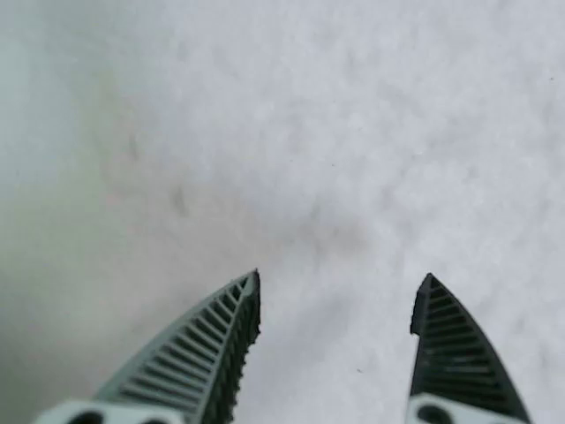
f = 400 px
Using depth, how far is point 91,260 from point 49,134? Answer: About 52mm, straight-line.
Using depth, how far is point 274,71 from point 251,180? Answer: About 41mm, straight-line.
Using depth, how far is point 2,103 from point 476,396? Answer: About 188mm, straight-line.
the depth at point 2,103? Answer: Maybe 158mm.
Tell me which of point 91,260 and point 476,396 is more distant from the lens. Answer: The more distant is point 91,260.
What distance separates point 274,71 from the camera? Answer: The camera is 148mm from point 274,71.
